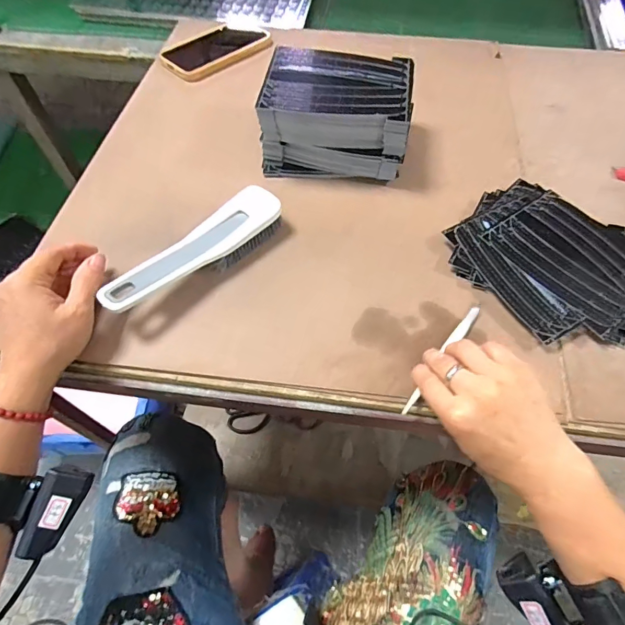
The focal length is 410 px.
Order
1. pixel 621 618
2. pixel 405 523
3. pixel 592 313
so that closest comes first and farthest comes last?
pixel 621 618
pixel 592 313
pixel 405 523

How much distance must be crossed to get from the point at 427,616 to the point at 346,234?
43.7 cm

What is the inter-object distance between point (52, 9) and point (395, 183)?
100.6 cm

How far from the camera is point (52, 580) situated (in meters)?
0.965

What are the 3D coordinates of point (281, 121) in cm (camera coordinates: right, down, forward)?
(-3.1, -20.3, 46.0)

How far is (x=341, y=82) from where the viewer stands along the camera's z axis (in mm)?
469

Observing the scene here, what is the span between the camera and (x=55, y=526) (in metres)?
0.332

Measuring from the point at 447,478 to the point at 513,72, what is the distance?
60.6 centimetres

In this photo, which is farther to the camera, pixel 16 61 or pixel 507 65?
pixel 16 61

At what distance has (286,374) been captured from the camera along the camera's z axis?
0.365 meters

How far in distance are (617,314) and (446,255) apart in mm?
171

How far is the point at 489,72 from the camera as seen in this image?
0.624m

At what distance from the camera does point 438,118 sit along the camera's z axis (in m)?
0.570

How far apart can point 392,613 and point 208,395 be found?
32.9cm

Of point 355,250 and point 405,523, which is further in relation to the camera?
point 405,523

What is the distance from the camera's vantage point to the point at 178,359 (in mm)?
379

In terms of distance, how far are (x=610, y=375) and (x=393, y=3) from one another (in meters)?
0.910

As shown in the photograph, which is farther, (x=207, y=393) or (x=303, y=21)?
(x=303, y=21)

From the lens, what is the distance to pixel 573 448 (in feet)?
0.904

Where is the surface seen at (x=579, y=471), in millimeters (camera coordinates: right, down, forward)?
(185, 110, 266)

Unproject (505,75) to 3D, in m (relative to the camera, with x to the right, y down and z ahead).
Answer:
(0.288, -0.348, 0.620)

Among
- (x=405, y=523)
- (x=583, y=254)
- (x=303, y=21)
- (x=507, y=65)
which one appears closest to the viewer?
(x=583, y=254)

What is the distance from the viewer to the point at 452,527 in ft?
1.615
